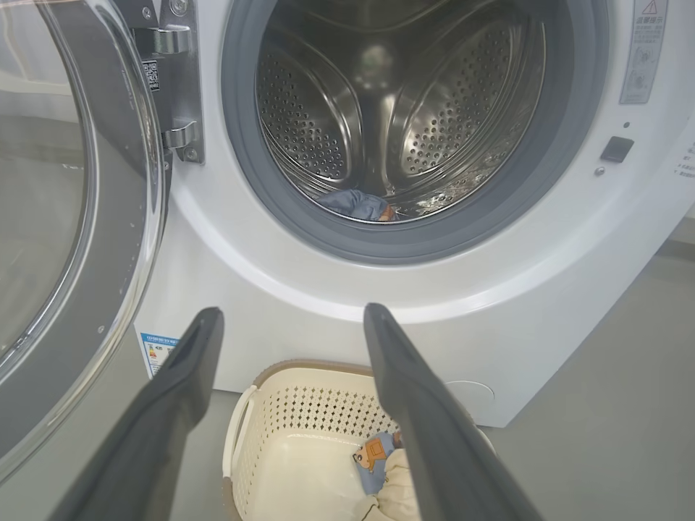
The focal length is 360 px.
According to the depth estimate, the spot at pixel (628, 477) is 584 mm from the camera.
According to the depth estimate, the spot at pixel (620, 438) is 637 mm from the camera.
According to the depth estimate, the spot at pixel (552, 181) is 359 mm from the camera.
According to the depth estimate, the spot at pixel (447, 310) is 443 mm from the camera.
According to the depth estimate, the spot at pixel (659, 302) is 993 mm from the camera.
